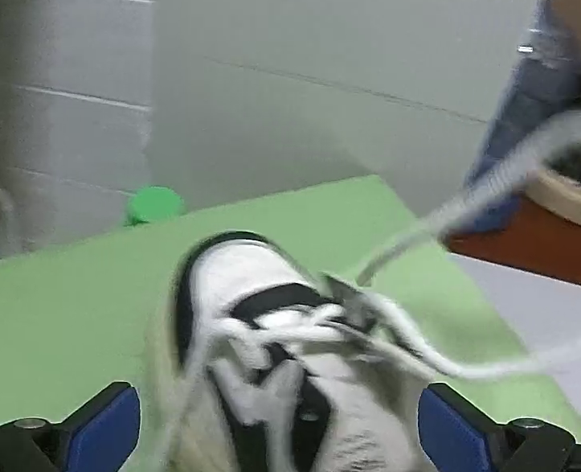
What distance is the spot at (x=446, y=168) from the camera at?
I'd say 49.2cm.
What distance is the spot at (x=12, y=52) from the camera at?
I'd say 47.2cm.
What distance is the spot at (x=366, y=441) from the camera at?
I'd say 24.1cm.
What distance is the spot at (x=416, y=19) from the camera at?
I'd say 41.1cm.
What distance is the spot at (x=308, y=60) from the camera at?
I'd say 44.8cm.
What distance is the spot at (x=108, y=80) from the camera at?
I'd say 48.5cm.
